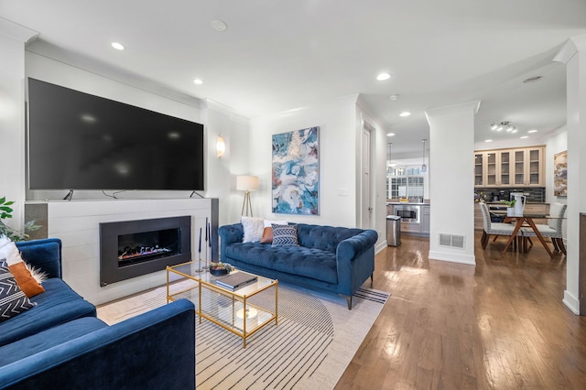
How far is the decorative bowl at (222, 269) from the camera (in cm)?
239.8
